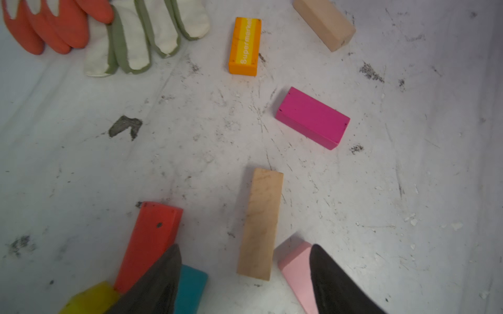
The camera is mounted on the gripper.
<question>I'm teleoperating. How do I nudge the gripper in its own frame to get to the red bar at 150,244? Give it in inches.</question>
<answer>left by 2.8 inches; down by 1.1 inches; forward by 1.2 inches</answer>
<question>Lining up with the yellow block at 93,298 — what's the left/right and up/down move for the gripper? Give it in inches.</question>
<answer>left by 4.0 inches; down by 1.9 inches</answer>
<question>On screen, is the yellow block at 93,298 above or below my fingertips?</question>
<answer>below</answer>
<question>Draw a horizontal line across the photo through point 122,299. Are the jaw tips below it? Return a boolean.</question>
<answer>false</answer>
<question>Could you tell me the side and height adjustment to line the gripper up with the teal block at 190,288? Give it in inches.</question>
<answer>left by 1.6 inches; down by 2.1 inches</answer>
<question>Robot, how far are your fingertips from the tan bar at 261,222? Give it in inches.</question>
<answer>1.8 inches</answer>
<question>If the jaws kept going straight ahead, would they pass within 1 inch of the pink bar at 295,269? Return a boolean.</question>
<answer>false</answer>
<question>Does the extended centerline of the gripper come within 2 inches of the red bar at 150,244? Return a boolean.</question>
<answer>false</answer>
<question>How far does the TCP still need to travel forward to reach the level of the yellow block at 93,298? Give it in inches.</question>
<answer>0.2 inches</answer>
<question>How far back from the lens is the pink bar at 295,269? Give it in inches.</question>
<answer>5.1 inches</answer>
